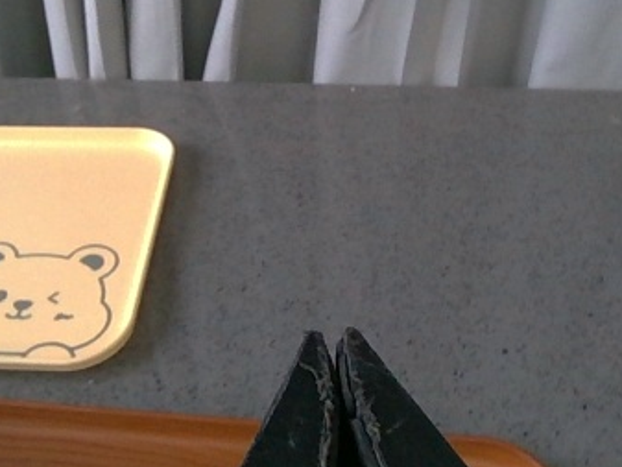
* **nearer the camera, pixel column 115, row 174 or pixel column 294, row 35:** Pixel column 115, row 174.
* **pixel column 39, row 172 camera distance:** 20.6 inches.
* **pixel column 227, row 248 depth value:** 18.2 inches.
